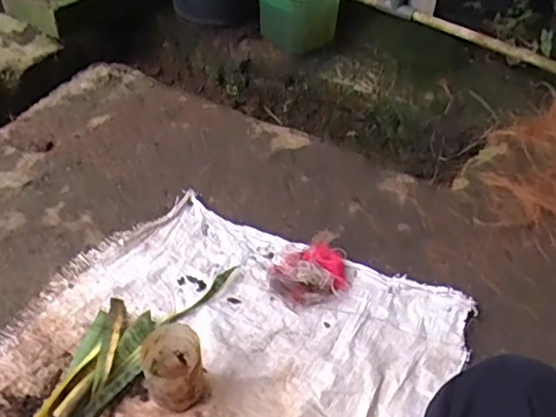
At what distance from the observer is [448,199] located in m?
0.99

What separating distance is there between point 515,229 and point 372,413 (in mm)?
399

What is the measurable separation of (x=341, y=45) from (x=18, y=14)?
70.3 centimetres

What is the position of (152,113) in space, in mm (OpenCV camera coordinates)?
(-234, -178, 1092)

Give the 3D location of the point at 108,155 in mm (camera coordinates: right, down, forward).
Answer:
(-293, -92, 1017)

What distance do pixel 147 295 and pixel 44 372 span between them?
16.2 centimetres

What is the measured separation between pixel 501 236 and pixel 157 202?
548 mm

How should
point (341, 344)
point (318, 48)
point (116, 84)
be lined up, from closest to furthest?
point (341, 344) → point (116, 84) → point (318, 48)

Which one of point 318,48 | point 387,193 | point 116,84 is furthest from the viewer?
point 318,48

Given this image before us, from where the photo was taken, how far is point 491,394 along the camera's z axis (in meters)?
0.47

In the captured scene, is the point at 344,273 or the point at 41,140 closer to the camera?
the point at 344,273

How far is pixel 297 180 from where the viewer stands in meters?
0.99

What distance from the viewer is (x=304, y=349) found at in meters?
0.77

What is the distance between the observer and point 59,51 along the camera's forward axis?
123.8 centimetres

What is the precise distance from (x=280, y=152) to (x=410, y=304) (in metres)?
0.37

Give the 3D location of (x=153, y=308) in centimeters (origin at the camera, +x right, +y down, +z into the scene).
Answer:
(-17.2, 13.7, 81.7)

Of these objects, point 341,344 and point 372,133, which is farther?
point 372,133

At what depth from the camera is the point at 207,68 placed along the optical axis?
1325 mm

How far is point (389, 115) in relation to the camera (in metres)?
1.20

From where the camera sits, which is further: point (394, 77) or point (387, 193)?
point (394, 77)

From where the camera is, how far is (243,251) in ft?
2.90

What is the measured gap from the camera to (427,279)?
84.4cm

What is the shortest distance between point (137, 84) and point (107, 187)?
272 mm
